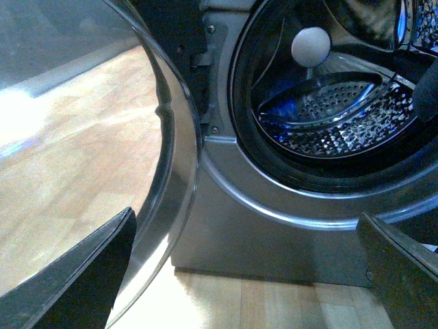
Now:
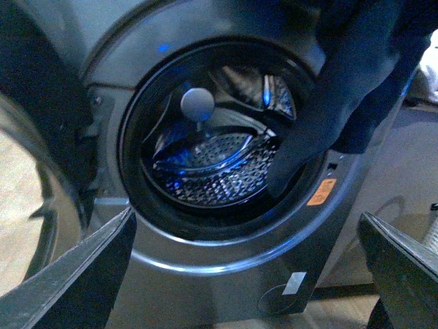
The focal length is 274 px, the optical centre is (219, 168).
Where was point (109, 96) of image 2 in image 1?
[222, 24]
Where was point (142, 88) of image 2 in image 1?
[256, 12]
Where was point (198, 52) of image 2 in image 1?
out of view
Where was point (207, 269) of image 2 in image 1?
[313, 223]
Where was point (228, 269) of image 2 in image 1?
[336, 226]
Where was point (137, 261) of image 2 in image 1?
[241, 203]
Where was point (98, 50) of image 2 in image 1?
out of view
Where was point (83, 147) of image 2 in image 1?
[197, 76]
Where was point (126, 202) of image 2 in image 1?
[234, 142]
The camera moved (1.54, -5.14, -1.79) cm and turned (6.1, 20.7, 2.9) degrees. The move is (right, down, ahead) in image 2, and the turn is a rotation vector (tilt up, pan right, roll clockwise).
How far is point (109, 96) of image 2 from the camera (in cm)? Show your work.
Match in image 1: (222, 24)
Lens distortion: small
Without the rotation = (222, 24) rotated by (-6.1, -20.7, -2.9) degrees = (114, 54)
Disparity in y = 54 - 96 = -42 px
Pixels from centre = 54 - 168 = -114 px
Depth = (focal length × move down - pixels from centre × move ahead) / disparity = (274 × (-5.14) - (-114) × (-1.79)) / (-42) = (-1408.36 - 204.06) / (-42) = -1612.42 / (-42) = 38.4 cm
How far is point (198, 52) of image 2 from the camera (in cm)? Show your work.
Match in image 1: out of view, so can't triangulate
Estimated depth ≈ 36.8 cm
